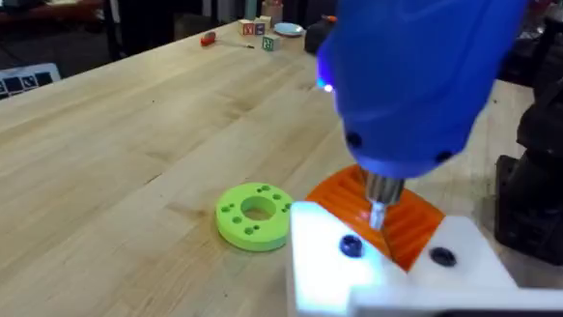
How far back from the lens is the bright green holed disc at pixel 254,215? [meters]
about 0.389 meters
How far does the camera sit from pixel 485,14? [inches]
about 3.0 inches
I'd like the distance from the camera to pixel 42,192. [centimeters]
about 38.4 centimeters
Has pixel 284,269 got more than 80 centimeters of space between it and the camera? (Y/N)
N
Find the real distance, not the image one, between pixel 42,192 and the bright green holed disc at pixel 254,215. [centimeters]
about 23.6 centimeters
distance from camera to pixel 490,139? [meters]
about 0.614 meters
